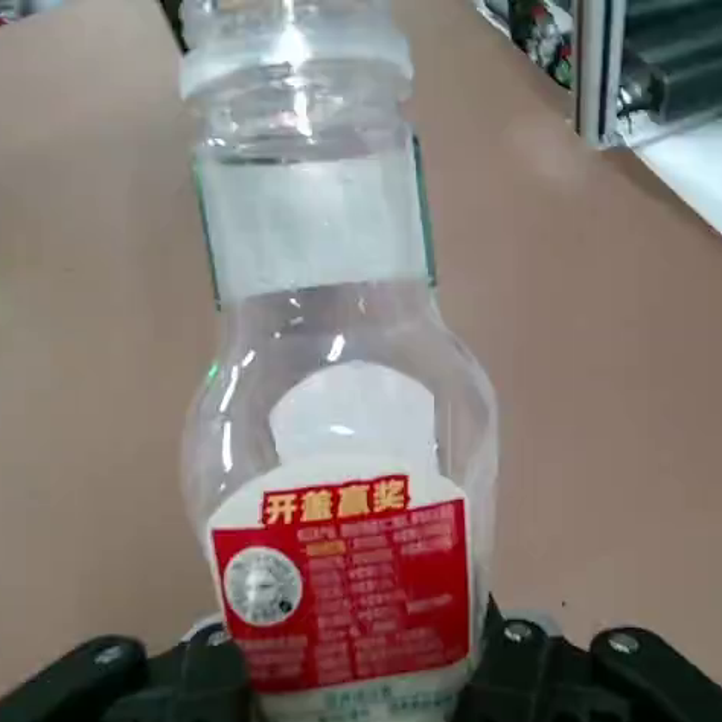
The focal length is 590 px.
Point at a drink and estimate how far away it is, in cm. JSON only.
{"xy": [331, 410], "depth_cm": 9.5}
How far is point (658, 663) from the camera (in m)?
0.093
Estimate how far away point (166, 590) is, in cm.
46.9
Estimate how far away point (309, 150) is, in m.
0.095
